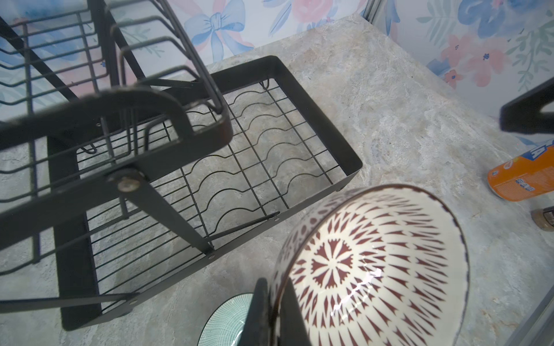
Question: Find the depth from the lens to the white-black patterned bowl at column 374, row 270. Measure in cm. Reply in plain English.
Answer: The white-black patterned bowl at column 374, row 270 sits 14.1 cm from the camera.

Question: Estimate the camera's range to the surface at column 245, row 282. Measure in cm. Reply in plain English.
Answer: The distance from the camera to the surface at column 245, row 282 is 28.9 cm.

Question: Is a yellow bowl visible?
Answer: no

